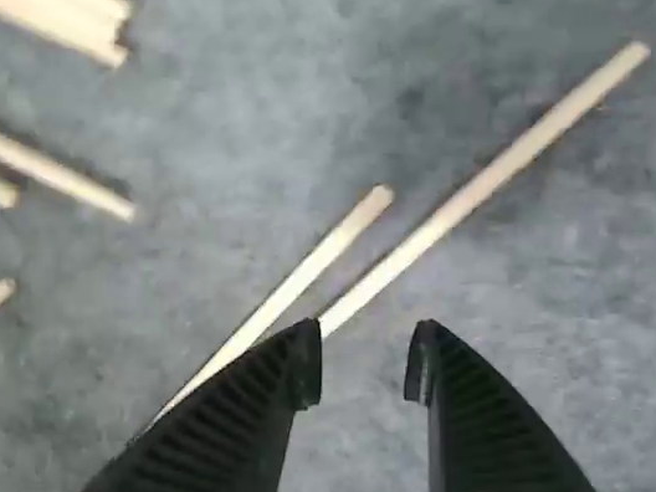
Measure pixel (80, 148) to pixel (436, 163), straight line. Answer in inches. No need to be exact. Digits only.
4
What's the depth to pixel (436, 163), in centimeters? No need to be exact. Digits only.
15
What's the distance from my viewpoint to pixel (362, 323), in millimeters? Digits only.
163
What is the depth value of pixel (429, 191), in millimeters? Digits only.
148
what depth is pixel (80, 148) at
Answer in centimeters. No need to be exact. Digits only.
16
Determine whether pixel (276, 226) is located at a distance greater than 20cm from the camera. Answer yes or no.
No.
